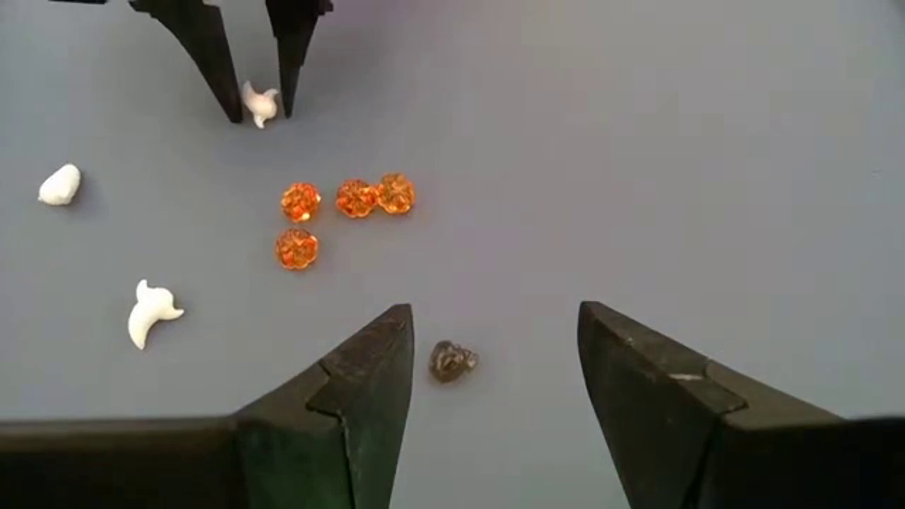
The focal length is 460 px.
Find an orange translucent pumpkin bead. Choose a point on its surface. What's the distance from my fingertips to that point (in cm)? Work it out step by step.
Where the fingertips would meet: at (494, 334), depth ≈ 10.9 cm
Orange translucent pumpkin bead: at (297, 242), depth ≈ 25.5 cm
Ahead = object depth − fingertip depth = 25.5 − 10.9 = 14.6 cm
Right of the fingertips ≈ -9.5 cm
Down from the fingertips ≈ -2.6 cm
Straight-line distance = √(ahead² + right² + down²) = √(14.6² + (-9.5)² + (-2.6)²) = 17.6 cm
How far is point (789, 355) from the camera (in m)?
0.244
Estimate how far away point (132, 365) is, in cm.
23.5
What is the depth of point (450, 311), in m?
0.250
